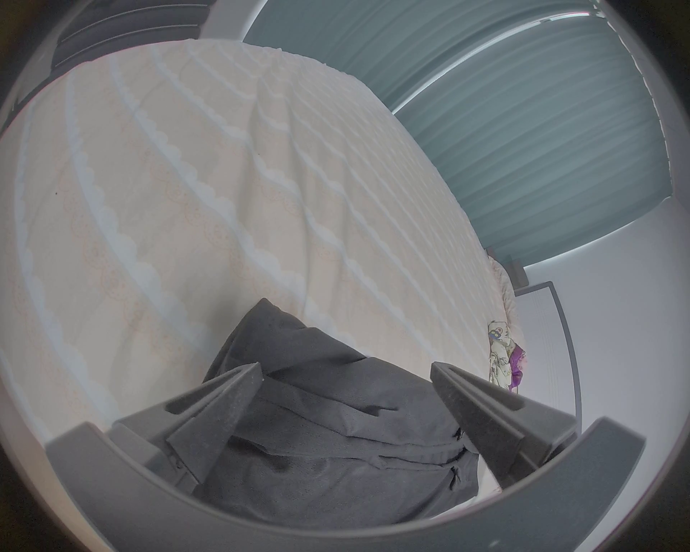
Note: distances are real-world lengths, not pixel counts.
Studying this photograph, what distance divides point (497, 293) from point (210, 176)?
1.397 metres

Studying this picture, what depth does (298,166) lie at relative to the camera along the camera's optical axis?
0.203m

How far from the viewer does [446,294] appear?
0.380m

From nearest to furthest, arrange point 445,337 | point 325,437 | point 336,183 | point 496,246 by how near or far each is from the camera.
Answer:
point 325,437 → point 336,183 → point 445,337 → point 496,246

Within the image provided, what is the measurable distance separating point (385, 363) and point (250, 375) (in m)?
0.144

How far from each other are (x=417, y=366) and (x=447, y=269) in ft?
0.948

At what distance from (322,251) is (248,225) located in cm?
7.5

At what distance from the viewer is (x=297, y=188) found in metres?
0.185

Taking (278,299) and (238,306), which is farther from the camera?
(278,299)

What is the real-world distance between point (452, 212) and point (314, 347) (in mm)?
875

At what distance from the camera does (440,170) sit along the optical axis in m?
1.222

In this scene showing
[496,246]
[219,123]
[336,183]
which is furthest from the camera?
[496,246]

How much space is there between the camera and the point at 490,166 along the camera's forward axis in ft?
3.368

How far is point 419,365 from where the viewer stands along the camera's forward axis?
0.242 metres

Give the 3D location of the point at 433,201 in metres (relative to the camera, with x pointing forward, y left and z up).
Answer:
(0.577, -0.306, 0.258)

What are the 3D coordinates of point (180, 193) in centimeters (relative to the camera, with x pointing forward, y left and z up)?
(11.2, 13.2, 6.7)

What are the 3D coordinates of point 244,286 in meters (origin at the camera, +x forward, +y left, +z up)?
(0.130, 0.075, -0.008)

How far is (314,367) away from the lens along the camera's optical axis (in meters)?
0.134

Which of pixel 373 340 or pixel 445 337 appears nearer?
pixel 373 340

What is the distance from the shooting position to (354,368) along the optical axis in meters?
0.157

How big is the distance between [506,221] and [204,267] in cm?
191.8

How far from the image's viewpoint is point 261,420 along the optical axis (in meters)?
0.097

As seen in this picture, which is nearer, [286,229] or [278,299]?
[278,299]
